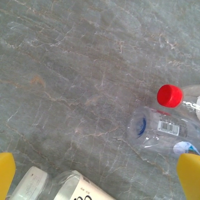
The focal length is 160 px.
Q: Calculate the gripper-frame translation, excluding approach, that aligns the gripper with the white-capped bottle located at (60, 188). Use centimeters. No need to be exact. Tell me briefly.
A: 3 cm to the left and 7 cm down, roughly.
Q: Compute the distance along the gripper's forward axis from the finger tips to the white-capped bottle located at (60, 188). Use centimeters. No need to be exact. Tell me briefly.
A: Approximately 3 cm.
